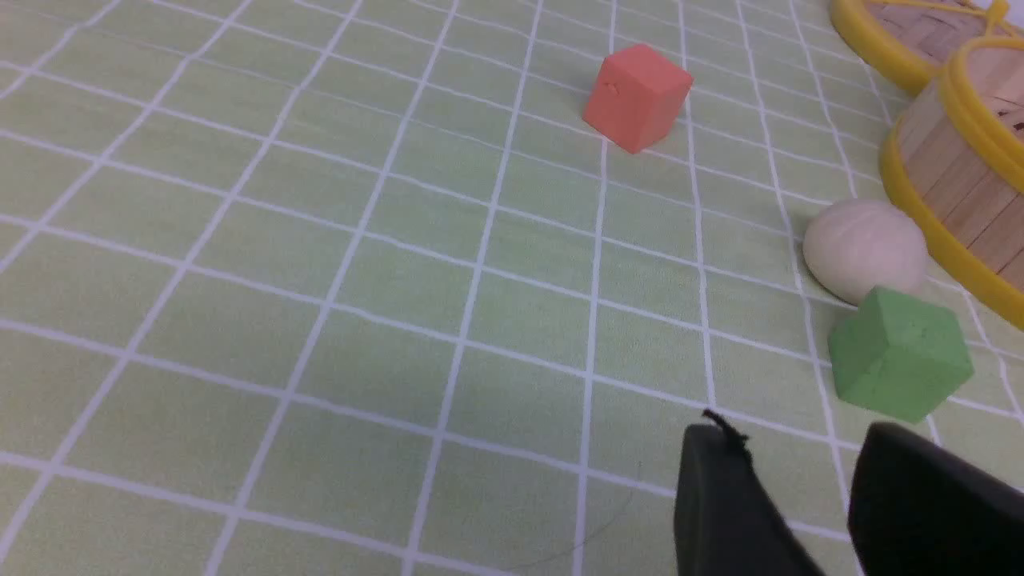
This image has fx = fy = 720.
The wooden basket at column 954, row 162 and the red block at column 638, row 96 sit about 168 millimeters from each other.
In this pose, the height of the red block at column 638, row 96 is 36 millimeters.
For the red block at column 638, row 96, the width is 46 millimeters.
